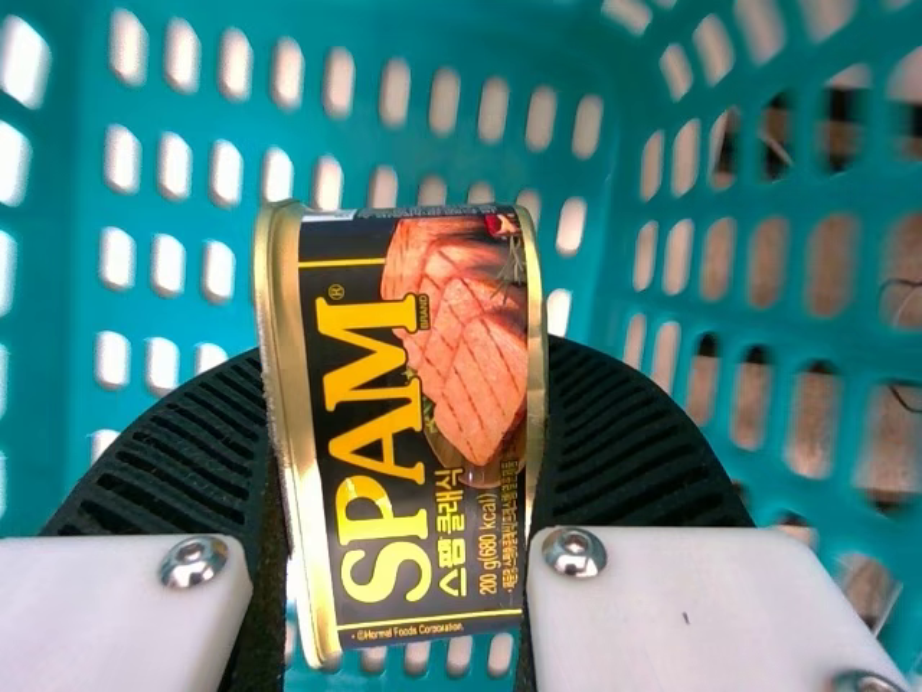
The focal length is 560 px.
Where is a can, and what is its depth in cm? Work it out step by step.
Position in the image: (419, 492)
Edge pixels: (389, 210), (437, 637)
Size in the image = sqrt((437 - 389)^2 + (637 - 210)^2) = 430 px
True size: about 8.1 cm
Distance = focal length * true size / size in the image = 560 * 8.1 / 430 = 10.5 cm
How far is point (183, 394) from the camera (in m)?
0.106
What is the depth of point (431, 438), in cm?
9.9
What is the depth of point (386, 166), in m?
0.208
